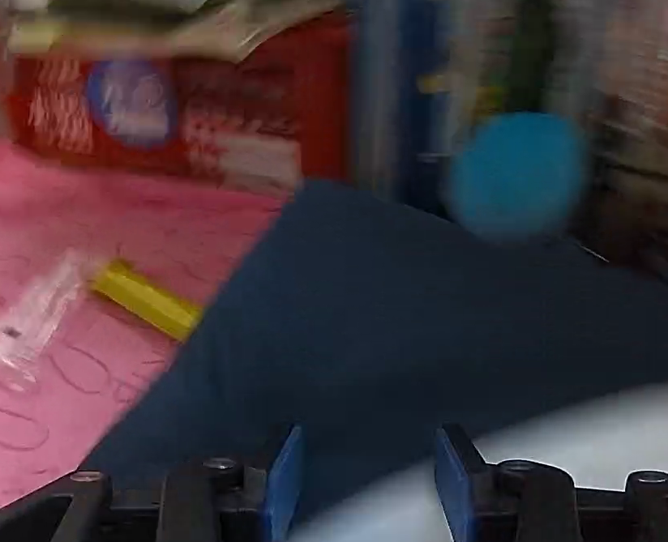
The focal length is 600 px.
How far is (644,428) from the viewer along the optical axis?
5.96 inches

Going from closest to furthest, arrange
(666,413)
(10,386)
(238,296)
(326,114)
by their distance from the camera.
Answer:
(666,413) → (238,296) → (10,386) → (326,114)

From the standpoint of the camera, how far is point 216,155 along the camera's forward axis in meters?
0.392

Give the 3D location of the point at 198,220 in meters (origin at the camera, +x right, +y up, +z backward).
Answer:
(-0.087, 0.032, -0.382)

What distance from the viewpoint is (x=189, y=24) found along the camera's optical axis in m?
0.272

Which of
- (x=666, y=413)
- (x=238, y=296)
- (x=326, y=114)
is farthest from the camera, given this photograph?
(x=326, y=114)

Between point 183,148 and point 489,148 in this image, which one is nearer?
point 489,148

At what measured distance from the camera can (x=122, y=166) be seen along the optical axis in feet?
1.447

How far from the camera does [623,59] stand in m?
0.283

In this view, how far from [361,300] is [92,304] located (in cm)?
18.3

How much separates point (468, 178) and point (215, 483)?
9.75 inches

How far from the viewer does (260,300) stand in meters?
0.212

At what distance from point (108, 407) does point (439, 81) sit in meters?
0.237

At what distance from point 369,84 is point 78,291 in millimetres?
202

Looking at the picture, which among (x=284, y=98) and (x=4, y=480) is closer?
(x=4, y=480)

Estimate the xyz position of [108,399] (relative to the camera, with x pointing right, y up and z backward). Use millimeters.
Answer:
(-108, -60, -270)

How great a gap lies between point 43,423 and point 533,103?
298 mm

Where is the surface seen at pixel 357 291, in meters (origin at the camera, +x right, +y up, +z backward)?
(0.008, -0.007, -0.212)

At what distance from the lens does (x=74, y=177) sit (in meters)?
0.433

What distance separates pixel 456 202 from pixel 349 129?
3.26 inches

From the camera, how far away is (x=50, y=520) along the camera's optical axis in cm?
7.6

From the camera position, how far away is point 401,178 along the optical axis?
34.2cm

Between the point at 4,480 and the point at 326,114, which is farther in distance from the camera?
the point at 326,114
